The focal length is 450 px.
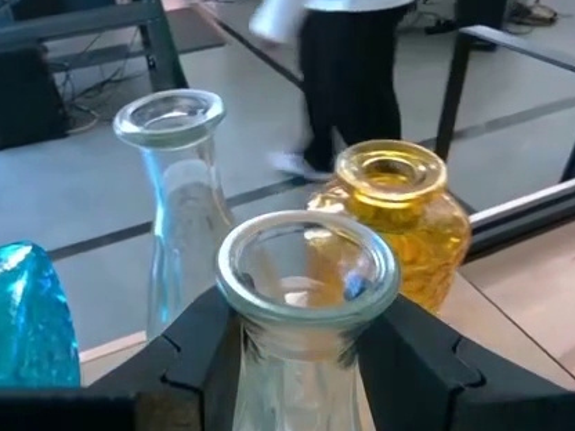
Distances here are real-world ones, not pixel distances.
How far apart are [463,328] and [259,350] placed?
0.594 ft

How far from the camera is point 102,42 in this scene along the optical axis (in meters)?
3.048

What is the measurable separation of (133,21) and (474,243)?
8.954 ft

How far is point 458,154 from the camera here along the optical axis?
217.5 cm

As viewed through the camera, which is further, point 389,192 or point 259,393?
point 389,192

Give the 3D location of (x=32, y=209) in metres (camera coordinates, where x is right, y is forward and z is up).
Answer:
(-1.159, 1.964, 0.028)

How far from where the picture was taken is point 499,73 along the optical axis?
2912 mm

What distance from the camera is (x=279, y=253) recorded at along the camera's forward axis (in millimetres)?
109

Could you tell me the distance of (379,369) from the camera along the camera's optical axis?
8.8 cm

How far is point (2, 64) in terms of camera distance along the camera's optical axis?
229.7 centimetres

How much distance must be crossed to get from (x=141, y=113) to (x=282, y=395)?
0.093 meters

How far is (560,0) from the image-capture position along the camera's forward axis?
412.8 centimetres

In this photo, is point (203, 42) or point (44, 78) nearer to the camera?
point (44, 78)

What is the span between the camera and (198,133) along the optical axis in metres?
0.137

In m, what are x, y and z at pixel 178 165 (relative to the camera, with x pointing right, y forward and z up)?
(-0.035, 0.143, 0.016)

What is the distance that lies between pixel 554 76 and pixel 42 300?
330.7cm

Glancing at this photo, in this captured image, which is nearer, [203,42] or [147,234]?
[147,234]
